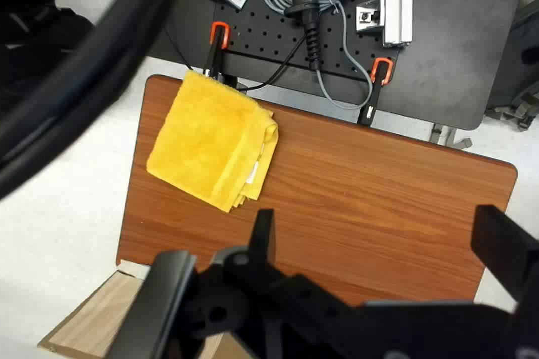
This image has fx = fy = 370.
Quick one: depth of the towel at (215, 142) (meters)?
The towel at (215, 142) sits about 0.550 meters away.
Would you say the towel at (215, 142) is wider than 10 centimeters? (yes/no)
yes
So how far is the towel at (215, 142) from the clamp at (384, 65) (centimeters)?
approx 28.3 centimeters
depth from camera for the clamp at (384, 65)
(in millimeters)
It's 563 millimeters away.
